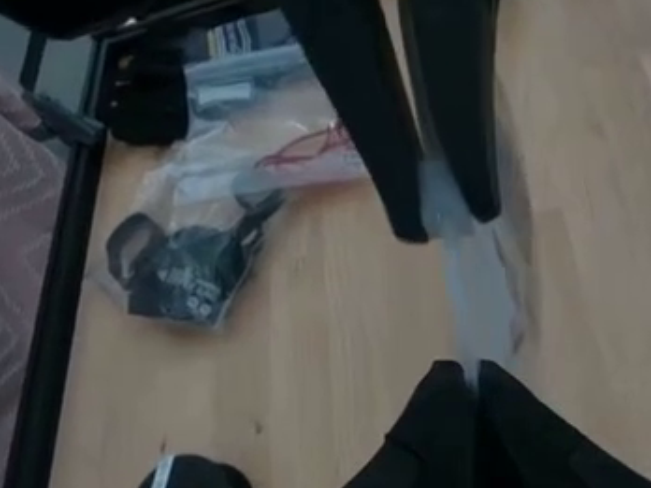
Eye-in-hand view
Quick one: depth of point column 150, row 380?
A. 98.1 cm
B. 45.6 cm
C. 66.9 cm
B. 45.6 cm
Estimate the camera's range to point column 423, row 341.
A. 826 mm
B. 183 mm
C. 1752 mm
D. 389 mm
D. 389 mm
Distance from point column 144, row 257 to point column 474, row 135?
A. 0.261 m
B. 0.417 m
B. 0.417 m
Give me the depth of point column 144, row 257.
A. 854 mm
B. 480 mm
B. 480 mm
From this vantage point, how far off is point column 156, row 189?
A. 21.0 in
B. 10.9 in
A. 21.0 in
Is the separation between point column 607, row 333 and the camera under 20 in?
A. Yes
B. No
A. Yes
